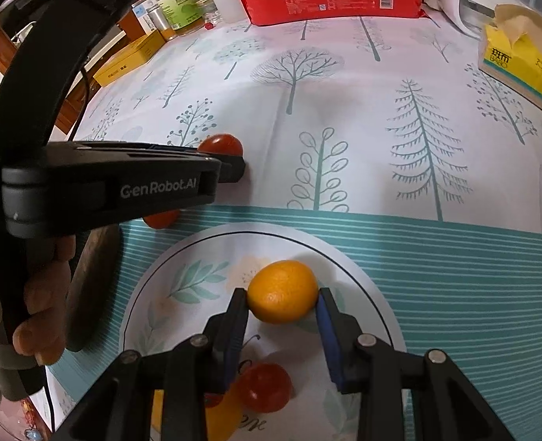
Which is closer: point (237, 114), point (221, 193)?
Point (221, 193).
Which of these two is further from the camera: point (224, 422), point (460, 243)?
Point (460, 243).
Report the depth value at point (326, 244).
5 inches.
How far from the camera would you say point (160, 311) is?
6 inches.
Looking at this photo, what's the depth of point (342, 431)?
3 inches.
